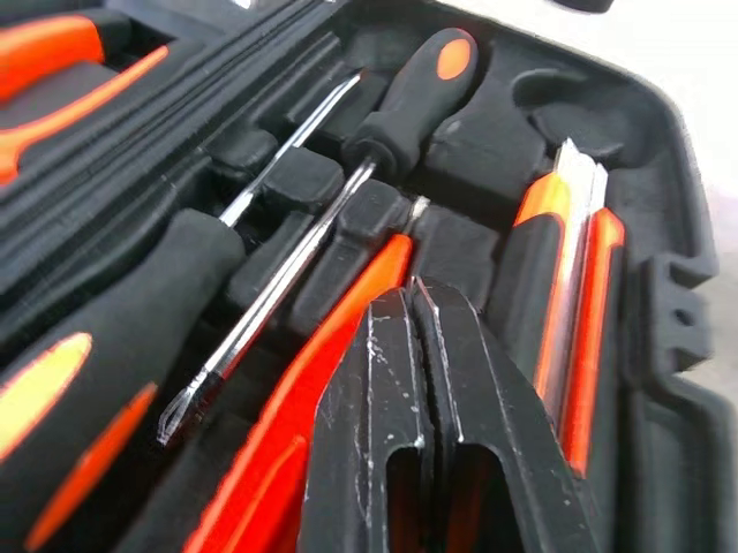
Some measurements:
Estimate, in the real 3D scene, the distance from the small orange screwdriver @ column 302, row 403 to point column 550, row 176.
=> Looks like 94 millimetres.
What is the distance between the camera and point column 511, row 351?
=> Roughly 95 millimetres.
Camera-to-small orange screwdriver @ column 302, row 403 range?
=> The small orange screwdriver @ column 302, row 403 sits about 88 millimetres away.
Does point column 471, row 91 fall at a range of less than 300 millimetres from the camera?
=> Yep.
Along the viewing direction, how far away is point column 550, row 176?
=> Close to 130 millimetres.
What's the range from the camera to point column 329, row 297?
=> Approximately 103 millimetres.
